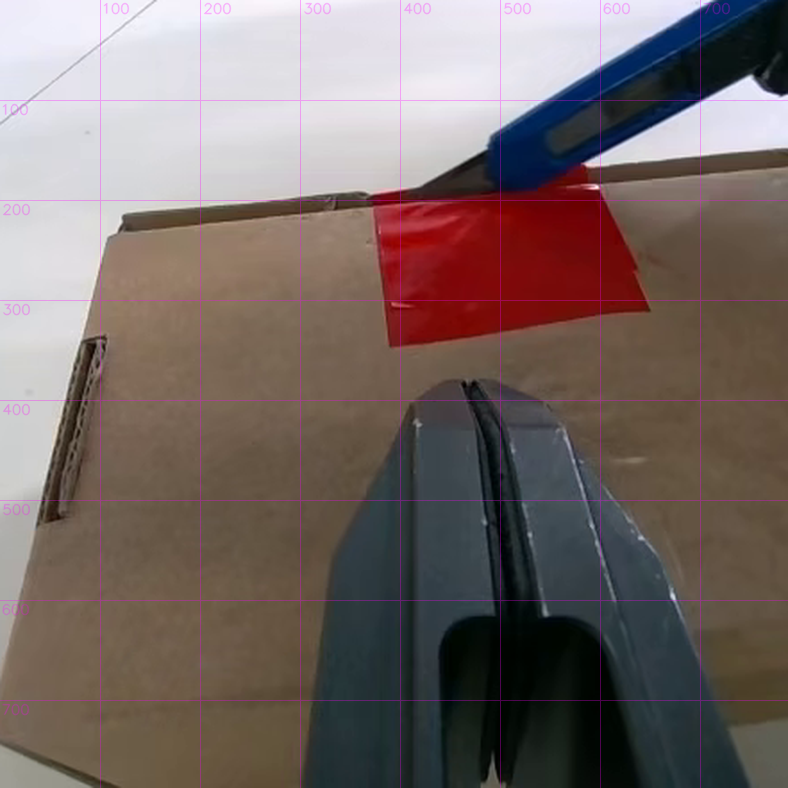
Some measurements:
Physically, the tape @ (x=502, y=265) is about 1.8 in in length.
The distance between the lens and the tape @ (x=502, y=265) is 5.1 in.
